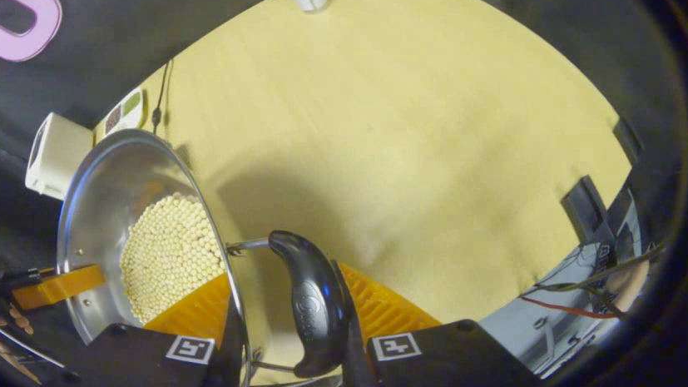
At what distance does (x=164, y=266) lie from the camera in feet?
0.651

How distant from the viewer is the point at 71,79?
318 mm

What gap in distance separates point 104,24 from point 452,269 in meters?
0.767

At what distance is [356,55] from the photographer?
0.365 m

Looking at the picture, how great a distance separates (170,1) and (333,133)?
508mm

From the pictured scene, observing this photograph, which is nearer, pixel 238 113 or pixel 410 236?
pixel 410 236

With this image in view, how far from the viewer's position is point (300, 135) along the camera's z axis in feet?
1.129

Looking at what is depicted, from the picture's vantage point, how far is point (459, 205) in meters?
0.276

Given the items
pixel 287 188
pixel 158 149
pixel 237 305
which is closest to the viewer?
pixel 237 305

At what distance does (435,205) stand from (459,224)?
0.037 metres

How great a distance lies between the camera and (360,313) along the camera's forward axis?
103 mm

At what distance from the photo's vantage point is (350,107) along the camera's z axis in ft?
1.114

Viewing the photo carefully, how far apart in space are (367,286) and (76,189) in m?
0.284

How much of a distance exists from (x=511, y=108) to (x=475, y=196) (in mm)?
147

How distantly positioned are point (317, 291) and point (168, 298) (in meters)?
0.178

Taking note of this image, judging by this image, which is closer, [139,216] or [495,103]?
[139,216]

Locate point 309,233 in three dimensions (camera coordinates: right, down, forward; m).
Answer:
(-0.038, 0.052, 0.302)

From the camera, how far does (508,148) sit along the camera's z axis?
0.909ft

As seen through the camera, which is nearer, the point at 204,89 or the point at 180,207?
the point at 180,207

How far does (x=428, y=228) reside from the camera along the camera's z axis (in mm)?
277

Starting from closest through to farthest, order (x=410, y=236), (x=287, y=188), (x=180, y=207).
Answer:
(x=180, y=207), (x=410, y=236), (x=287, y=188)

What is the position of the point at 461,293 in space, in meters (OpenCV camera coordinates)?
(0.128, 0.121, 0.248)

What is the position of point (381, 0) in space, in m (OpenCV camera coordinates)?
(0.101, -0.422, 0.399)
